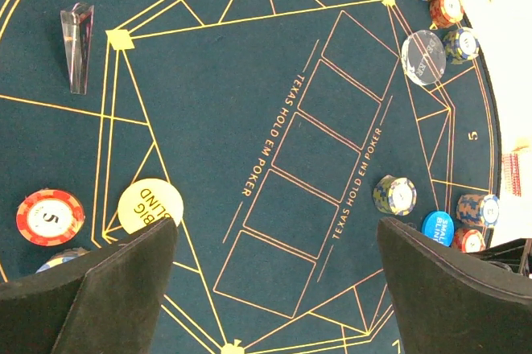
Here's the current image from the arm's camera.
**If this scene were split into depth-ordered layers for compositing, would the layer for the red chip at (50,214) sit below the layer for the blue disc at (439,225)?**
no

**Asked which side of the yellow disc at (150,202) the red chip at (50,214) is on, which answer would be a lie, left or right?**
right

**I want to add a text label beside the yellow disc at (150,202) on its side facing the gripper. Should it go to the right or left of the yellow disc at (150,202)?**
right

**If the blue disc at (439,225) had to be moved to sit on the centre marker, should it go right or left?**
left

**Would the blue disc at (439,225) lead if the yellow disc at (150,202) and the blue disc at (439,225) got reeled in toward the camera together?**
no

